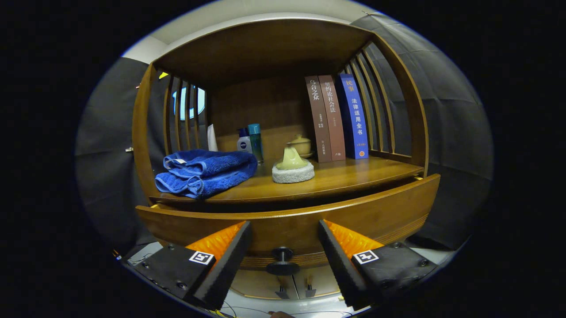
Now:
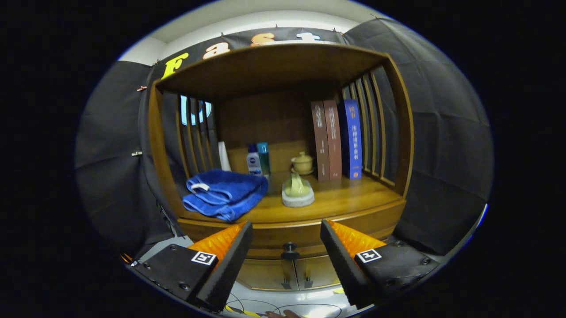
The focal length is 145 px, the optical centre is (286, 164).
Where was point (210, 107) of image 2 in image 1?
[204, 93]
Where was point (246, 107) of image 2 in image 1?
[239, 93]
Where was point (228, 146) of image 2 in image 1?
[219, 133]
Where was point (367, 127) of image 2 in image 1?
[367, 105]
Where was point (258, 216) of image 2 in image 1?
[239, 193]
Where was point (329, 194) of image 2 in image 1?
[332, 171]
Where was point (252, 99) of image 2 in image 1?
[246, 85]
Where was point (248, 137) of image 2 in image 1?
[240, 123]
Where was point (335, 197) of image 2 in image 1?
[340, 172]
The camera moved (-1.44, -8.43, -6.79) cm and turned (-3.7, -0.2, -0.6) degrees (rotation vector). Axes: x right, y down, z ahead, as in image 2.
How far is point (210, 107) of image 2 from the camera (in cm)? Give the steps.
In image 1: (204, 93)
Lens distortion: too large to triangulate
Depth ~ 47.9 cm
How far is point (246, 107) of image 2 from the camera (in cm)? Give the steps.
In image 1: (239, 93)
Lens distortion: too large to triangulate
Depth ~ 51.5 cm
